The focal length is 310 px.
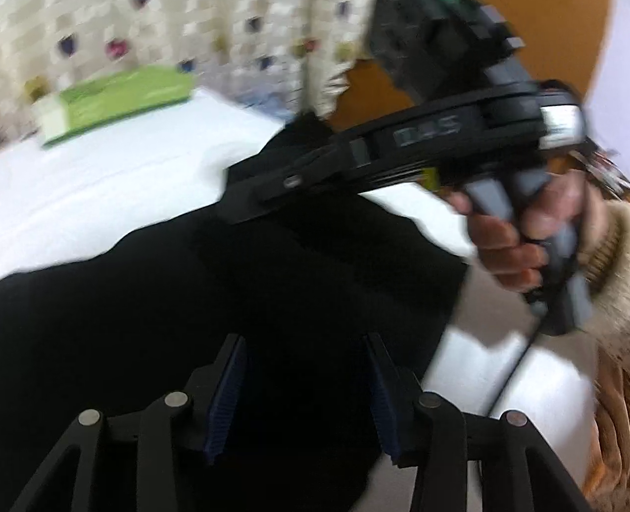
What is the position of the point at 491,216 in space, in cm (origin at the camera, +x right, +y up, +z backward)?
(8.1, 1.8, -12.1)

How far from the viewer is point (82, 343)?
11.5cm

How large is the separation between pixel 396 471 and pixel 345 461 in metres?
0.029

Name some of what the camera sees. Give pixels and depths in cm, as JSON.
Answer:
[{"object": "white-covered table", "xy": [83, 179], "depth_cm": 21.8}]

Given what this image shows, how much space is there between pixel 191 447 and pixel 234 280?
4.32 inches

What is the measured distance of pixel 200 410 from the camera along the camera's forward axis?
71 mm

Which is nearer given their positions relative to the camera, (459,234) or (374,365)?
(374,365)

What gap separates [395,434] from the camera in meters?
0.066

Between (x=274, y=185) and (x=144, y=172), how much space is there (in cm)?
19.2

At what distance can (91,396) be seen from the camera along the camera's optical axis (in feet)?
0.327

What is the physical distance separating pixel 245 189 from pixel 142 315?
0.275 feet

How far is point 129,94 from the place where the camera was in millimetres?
307

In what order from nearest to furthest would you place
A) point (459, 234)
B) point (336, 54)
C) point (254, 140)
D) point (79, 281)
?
point (79, 281) → point (459, 234) → point (254, 140) → point (336, 54)

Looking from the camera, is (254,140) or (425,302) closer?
(425,302)

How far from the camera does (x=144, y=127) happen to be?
311 mm

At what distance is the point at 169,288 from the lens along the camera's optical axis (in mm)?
150

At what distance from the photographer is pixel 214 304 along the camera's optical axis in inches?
5.93

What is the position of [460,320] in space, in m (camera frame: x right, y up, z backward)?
(0.100, -0.043, -0.189)
